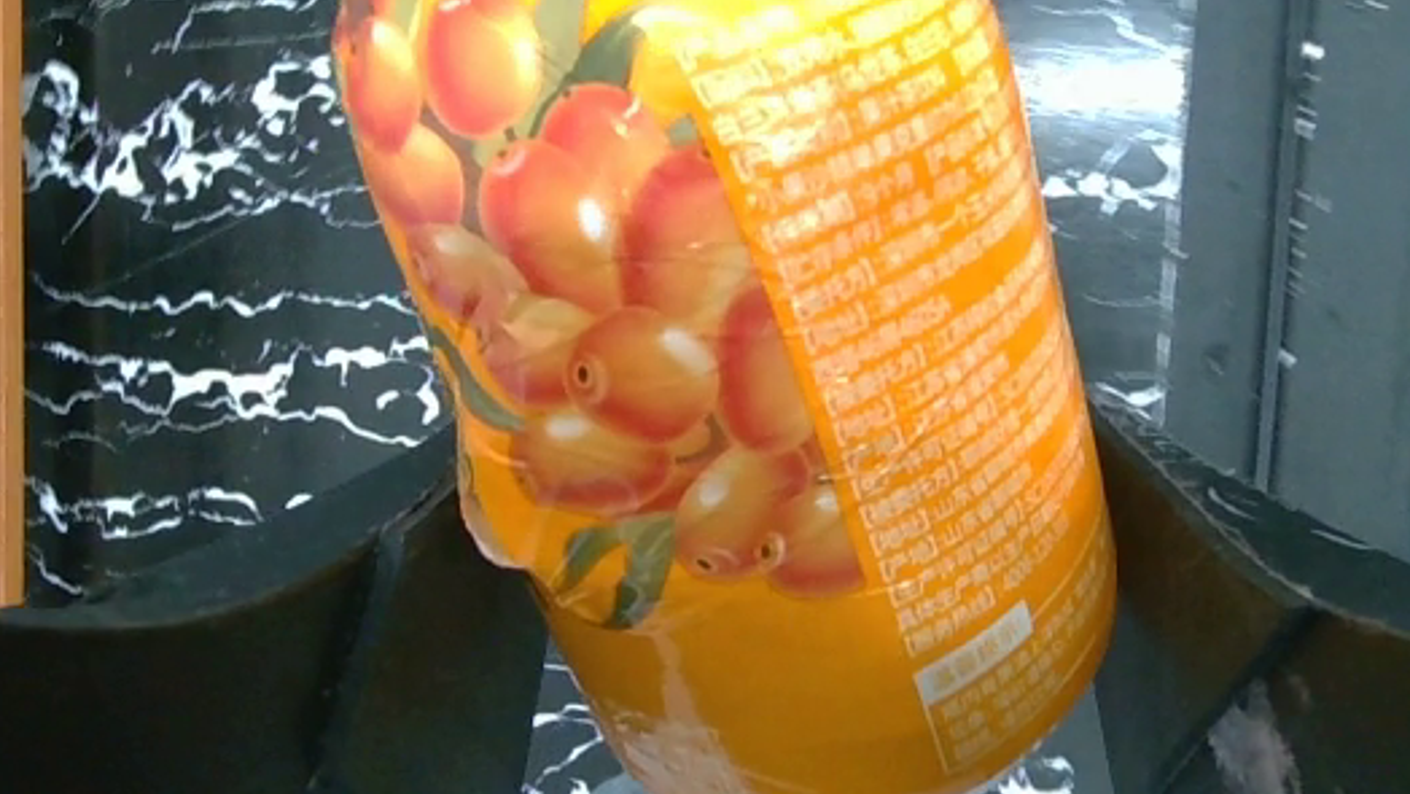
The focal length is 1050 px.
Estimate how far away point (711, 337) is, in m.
0.076
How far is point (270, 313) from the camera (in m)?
0.467
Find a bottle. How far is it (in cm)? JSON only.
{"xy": [679, 87], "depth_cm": 7.2}
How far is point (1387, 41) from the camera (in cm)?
37.7
